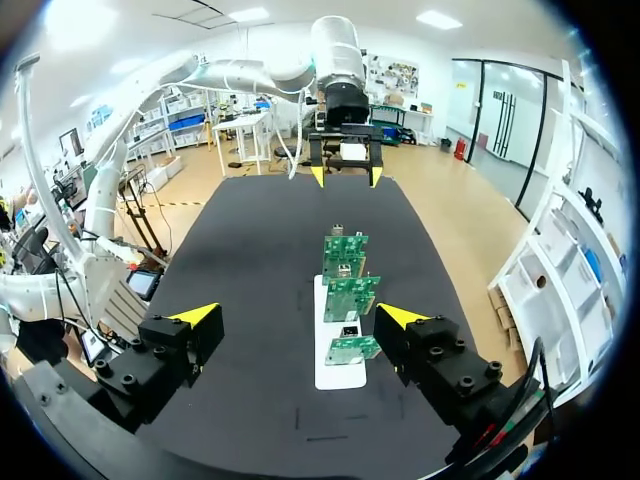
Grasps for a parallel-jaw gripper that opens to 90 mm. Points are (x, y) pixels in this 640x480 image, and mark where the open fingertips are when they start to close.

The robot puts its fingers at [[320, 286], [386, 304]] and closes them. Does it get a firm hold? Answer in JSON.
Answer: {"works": false, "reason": "slips"}

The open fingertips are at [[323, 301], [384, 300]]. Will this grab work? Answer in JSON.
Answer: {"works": false, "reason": "misses"}

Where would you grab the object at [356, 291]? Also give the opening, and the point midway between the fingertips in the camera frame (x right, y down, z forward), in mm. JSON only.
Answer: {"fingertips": [[319, 292], [382, 281]], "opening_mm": 87, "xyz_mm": [58, 68, 259]}

